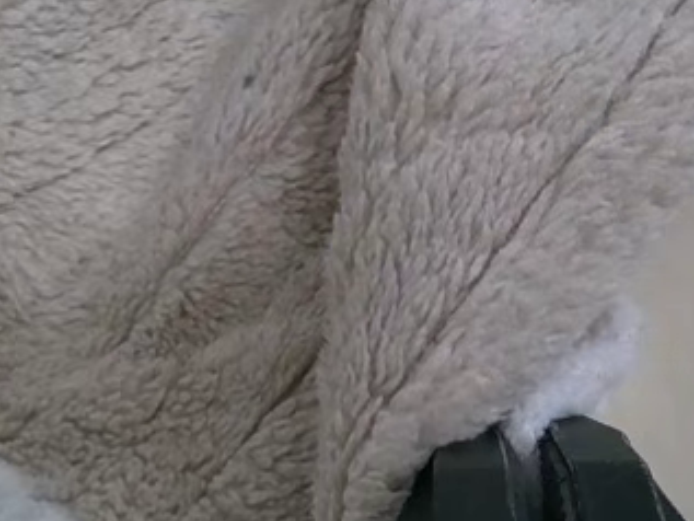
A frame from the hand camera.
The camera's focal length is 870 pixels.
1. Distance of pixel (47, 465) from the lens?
about 97mm
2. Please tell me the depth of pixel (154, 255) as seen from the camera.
about 106mm
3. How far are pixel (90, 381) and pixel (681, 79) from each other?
about 72mm
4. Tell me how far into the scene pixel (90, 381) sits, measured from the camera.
about 100mm
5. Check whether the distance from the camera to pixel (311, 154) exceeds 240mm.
no
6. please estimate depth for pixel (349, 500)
about 76mm
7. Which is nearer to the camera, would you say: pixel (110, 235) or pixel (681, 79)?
pixel (681, 79)
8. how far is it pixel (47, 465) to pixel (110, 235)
about 29mm
